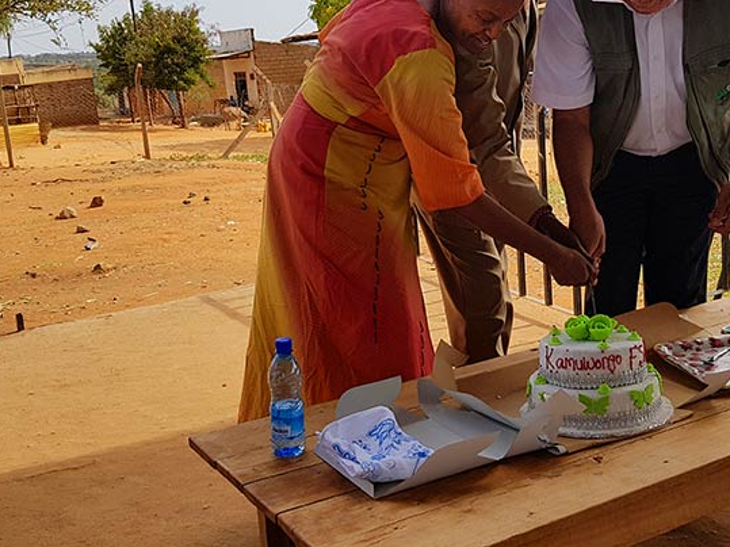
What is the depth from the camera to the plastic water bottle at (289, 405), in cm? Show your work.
Edge pixels: (283, 336), (290, 459)
True size across the line of sight ≈ 25.1 cm
Size in the image = √((290 − 283)² + (459 − 336)²) = 123 px
Focal length ≈ 940 px
Distance from the camera = focal length × true size ÷ size in the image = 940 × 25.1 ÷ 123 = 191.8 cm
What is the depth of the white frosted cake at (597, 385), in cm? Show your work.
Edge pixels: (522, 407), (673, 407)
True size across the line of sight ≈ 30.8 cm
Size in the image = 673 − 522 = 151 px
Distance from the camera = focal length × true size ÷ size in the image = 940 × 30.8 ÷ 151 = 191.7 cm
